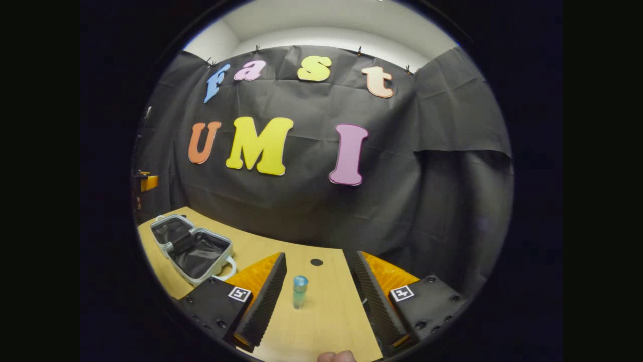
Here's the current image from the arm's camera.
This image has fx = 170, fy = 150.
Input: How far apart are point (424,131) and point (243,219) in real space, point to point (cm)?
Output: Around 118.5 cm.
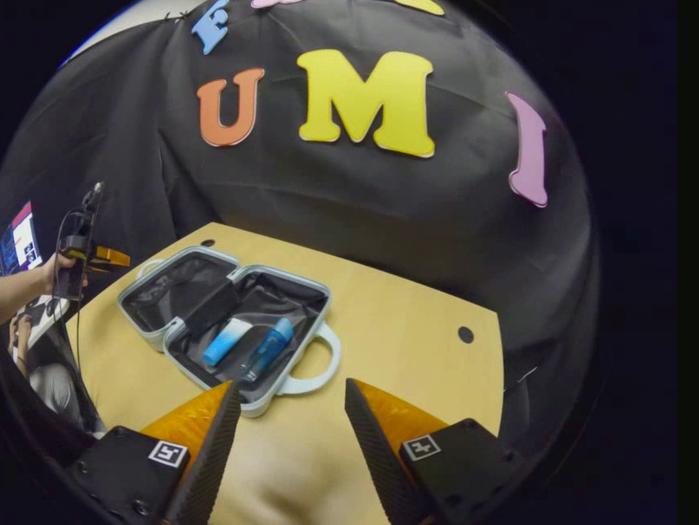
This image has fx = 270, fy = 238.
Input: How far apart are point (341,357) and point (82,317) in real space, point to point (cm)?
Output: Around 67.4 cm.
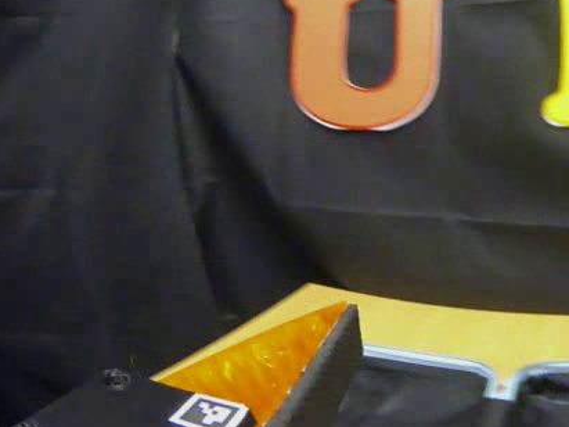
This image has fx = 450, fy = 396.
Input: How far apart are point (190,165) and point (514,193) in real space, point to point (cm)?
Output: Around 60.0 cm.
